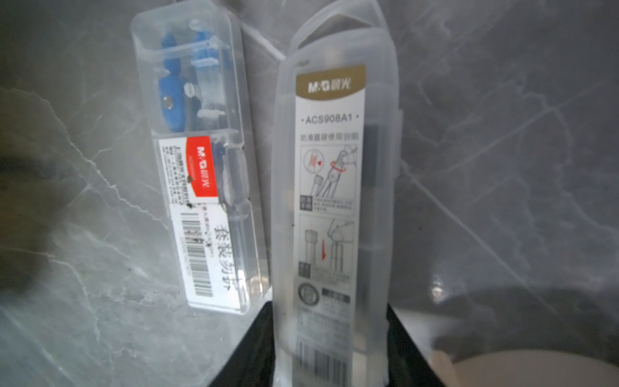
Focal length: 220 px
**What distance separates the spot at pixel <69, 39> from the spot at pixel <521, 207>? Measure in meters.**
Close to 0.230 meters.

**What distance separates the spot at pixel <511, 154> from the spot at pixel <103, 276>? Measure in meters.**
Close to 0.237 meters.

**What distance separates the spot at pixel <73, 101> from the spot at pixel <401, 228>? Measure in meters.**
Close to 0.192 meters.

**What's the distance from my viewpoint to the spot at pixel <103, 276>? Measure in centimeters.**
It's 14.8 centimeters away.

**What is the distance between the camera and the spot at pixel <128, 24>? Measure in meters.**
It's about 0.108 meters away.

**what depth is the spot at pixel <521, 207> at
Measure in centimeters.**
Estimated at 8.1 centimeters.

